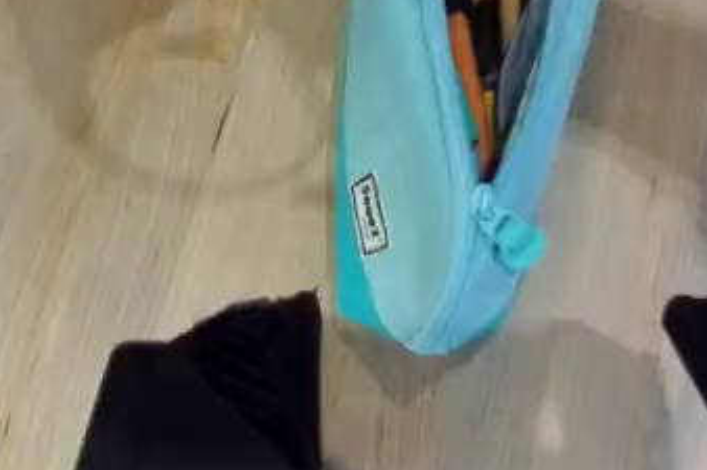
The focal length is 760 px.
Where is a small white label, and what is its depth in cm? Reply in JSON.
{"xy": [367, 207], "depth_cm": 32.0}
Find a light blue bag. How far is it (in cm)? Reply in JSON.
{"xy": [438, 239], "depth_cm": 28.3}
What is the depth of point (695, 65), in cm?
37.2
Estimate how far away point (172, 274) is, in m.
0.369
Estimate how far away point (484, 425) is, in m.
0.343
